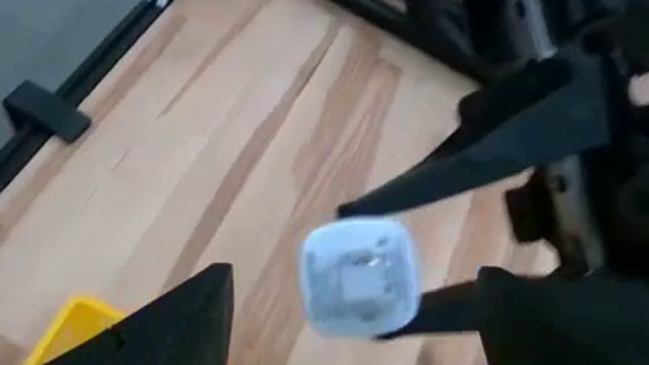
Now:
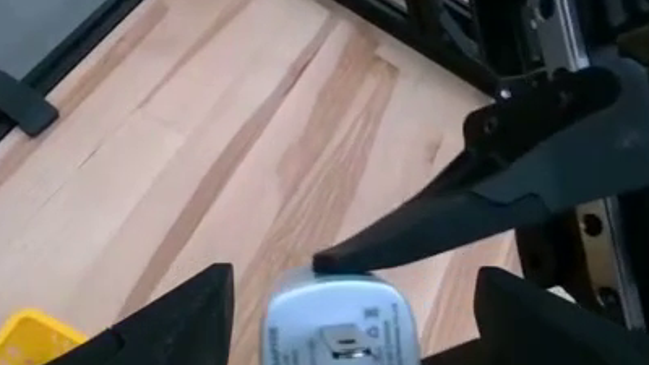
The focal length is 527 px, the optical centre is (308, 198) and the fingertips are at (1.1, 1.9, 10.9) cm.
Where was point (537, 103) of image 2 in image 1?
[510, 86]
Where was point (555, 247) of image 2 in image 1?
[534, 204]
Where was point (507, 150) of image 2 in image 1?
[488, 124]
